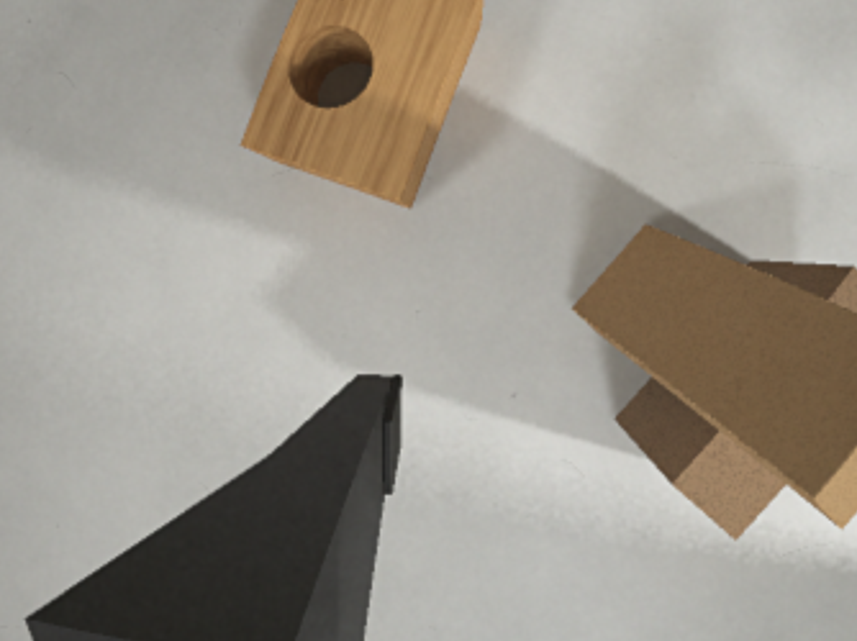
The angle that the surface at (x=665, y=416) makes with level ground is 90 deg.
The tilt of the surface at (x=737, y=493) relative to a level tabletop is 0 deg.
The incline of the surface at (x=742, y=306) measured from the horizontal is 72 deg.
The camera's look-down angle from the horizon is 84 deg.
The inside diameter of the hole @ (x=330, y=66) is 34mm.
